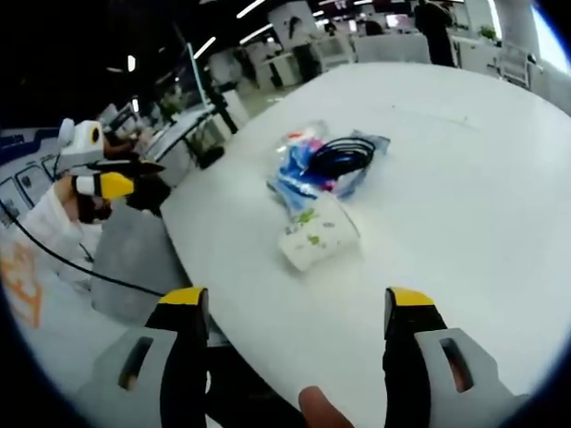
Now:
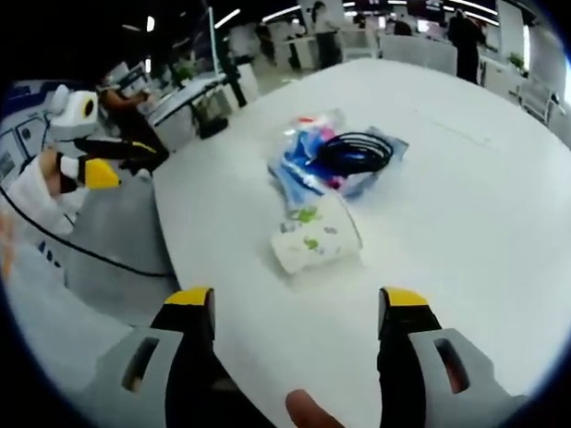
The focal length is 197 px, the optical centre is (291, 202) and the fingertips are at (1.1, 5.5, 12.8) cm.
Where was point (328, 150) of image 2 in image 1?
[318, 158]
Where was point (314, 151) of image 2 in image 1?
[306, 162]
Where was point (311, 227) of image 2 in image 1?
[311, 225]
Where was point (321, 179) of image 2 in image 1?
[315, 186]
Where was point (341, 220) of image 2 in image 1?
[337, 215]
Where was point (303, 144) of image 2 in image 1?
[295, 158]
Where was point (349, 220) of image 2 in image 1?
[345, 215]
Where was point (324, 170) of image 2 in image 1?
[317, 177]
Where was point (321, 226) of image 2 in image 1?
[320, 222]
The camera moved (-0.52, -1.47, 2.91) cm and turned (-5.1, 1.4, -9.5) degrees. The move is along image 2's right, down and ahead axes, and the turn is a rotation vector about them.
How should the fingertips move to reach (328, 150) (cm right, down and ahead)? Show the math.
In image 1: (318, 158)
Lens distortion: small
Without the rotation = (318, 158) rotated by (5.1, -1.4, 9.5) degrees = (322, 144)
Parallax in x = 322 - 328 = -6 px, too small to triangulate
Depth by eye ≈ 29.0 cm
Right of the camera ≈ 5.6 cm
Down from the camera ≈ -8.0 cm
From the fingertips = (right, down, depth) - fingertips = (5.6, -8.0, 29.0) - (1.1, 5.5, 12.8) = (4.5, -13.5, 16.2) cm
Between the fingers? no
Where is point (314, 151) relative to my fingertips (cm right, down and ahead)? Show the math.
In image 1: (306, 162)
Lens distortion: small
Without the rotation = (306, 162) rotated by (5.1, -1.4, 9.5) degrees = (309, 146)
Parallax in x = 309 - 314 = -5 px, too small to triangulate
Depth by eye ≈ 30.2 cm
Right of the camera ≈ 3.6 cm
Down from the camera ≈ -8.1 cm
From the fingertips = (right, down, depth) - fingertips = (3.6, -8.1, 30.2) - (1.1, 5.5, 12.8) = (2.5, -13.6, 17.4) cm
Between the fingers? no
